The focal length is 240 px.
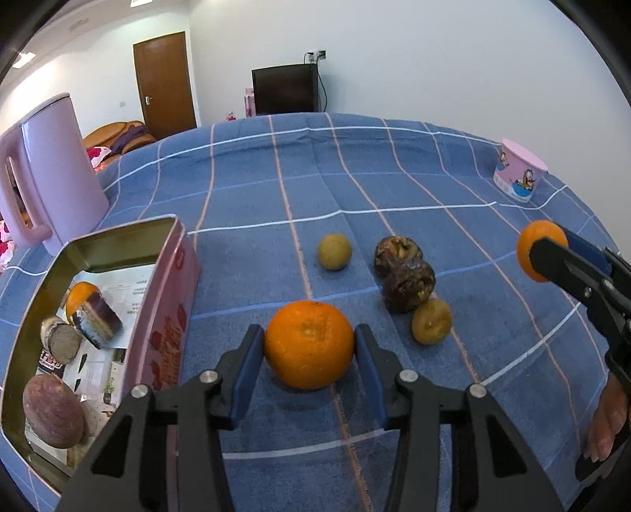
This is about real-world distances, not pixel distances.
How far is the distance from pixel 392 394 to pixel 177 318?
0.411 ft

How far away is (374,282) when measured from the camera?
0.557ft

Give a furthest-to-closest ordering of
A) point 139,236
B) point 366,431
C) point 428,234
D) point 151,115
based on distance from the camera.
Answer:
point 151,115 → point 428,234 → point 139,236 → point 366,431

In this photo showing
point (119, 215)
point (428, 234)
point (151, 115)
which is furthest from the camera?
point (151, 115)

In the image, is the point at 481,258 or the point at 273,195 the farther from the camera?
the point at 273,195

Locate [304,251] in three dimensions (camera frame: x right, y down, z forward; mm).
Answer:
(-3, -14, 192)

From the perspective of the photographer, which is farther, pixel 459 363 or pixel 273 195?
pixel 273 195

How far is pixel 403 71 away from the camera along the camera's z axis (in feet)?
2.769

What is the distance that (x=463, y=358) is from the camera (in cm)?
12.4

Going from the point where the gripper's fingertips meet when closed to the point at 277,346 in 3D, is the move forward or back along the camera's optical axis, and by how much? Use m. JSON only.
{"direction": "back", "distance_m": 0.026}

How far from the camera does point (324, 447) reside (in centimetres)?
9.5

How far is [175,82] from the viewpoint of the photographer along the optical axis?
257.4cm

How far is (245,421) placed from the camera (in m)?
0.105

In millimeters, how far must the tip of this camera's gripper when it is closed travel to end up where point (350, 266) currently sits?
70

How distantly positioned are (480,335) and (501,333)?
0.022 metres

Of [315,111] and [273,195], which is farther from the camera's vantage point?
[315,111]

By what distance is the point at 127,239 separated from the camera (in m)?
0.160

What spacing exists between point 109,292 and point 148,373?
0.414ft

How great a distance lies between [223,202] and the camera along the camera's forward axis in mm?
249

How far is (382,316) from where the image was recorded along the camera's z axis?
0.492 ft

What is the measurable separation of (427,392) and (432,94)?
1.280 metres

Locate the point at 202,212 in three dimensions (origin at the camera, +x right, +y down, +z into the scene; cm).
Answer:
(-11.5, -6.1, 23.8)

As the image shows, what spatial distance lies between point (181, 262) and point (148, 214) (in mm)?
159

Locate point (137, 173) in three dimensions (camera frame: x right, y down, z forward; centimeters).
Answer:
(-27.1, -15.2, 28.9)

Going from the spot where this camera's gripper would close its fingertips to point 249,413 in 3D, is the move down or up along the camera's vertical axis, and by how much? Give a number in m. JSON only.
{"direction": "down", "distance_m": 0.041}

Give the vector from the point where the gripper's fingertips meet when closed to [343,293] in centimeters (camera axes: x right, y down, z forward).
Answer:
(2.4, -1.8, 3.3)

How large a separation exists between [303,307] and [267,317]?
4.3 centimetres
